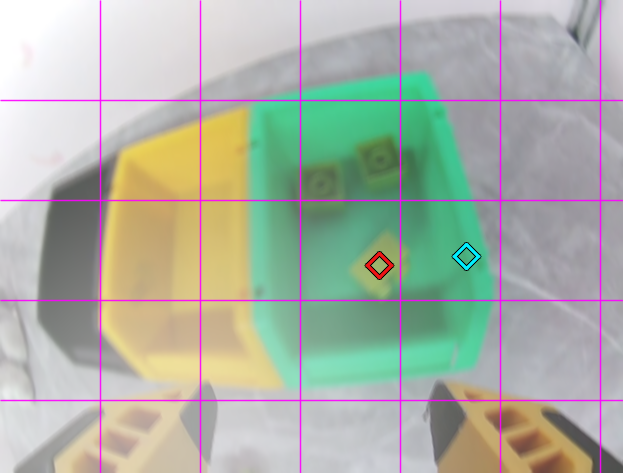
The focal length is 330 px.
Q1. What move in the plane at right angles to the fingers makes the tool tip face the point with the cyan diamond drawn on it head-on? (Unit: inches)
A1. Just 2.8 inches right and 0.3 inches up.

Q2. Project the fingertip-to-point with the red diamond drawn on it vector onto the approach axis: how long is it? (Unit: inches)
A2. 3.9 inches along the approach axis.

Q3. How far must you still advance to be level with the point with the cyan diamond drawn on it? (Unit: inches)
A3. About 2.9 inches.

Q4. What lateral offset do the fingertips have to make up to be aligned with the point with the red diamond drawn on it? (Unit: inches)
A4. My estimate is 1.2 inches right.

